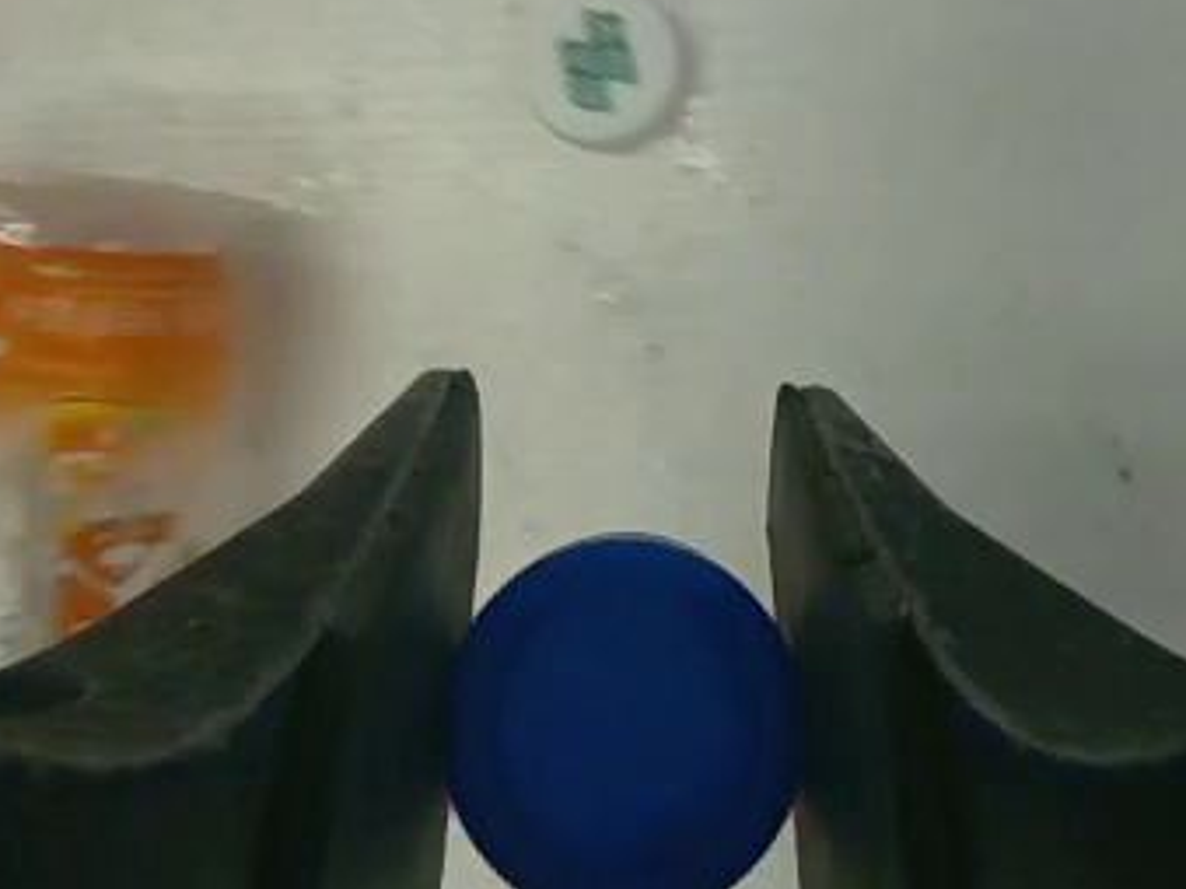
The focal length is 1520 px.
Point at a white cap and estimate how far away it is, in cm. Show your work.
Location: (606, 47)
Opposite edges: (530, 64), (687, 64)
Span in the image = 687 − 530 = 157 px
Real span ≈ 2.9 cm
Distance from the camera = focal length × real span ÷ span in the image = 1520 × 2.9 ÷ 157 = 28.1 cm
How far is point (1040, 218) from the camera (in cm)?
27.2
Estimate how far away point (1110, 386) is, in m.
0.270
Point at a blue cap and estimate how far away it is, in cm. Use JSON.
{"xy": [627, 677], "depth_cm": 11.6}
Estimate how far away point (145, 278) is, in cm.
23.9
